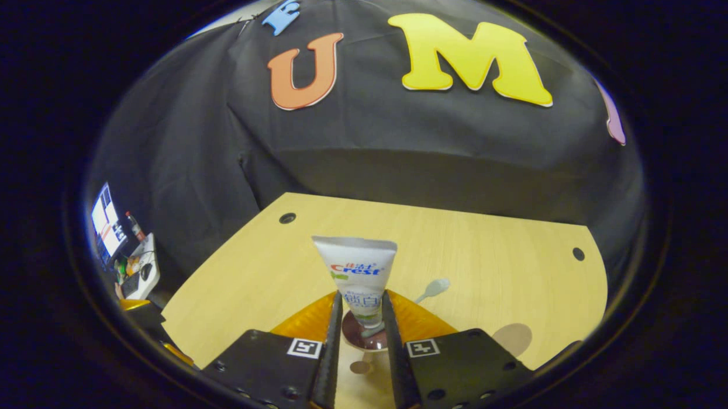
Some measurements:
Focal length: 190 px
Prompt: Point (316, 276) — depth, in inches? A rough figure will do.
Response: Looks like 12in.

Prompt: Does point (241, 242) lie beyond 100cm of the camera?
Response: no

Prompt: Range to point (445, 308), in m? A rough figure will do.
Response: 0.23m, roughly.

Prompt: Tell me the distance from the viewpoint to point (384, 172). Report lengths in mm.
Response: Around 491mm.

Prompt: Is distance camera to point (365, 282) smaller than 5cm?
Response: no

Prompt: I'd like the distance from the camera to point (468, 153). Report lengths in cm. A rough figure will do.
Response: I'd say 37cm.

